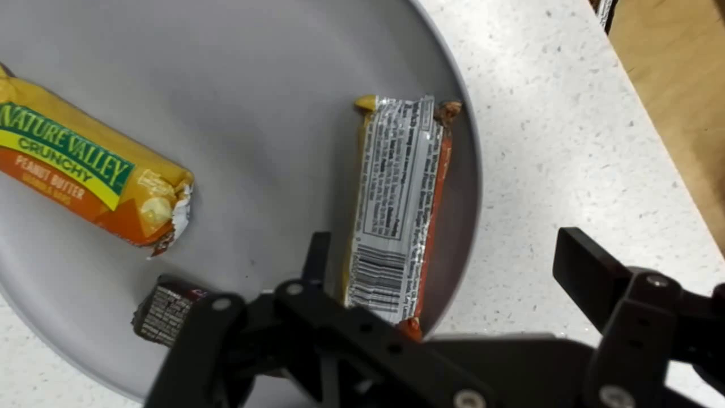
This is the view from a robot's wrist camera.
line length point (209, 261) to the plate at pixel (244, 136): 72mm
Euclidean the silver-backed bar at pixel (394, 210)–point (143, 335): 149mm
point (209, 261) camera distance: 225mm
camera depth of the silver-backed bar at pixel (394, 210): 184mm
the plate at pixel (244, 136) depth from viewpoint: 208mm
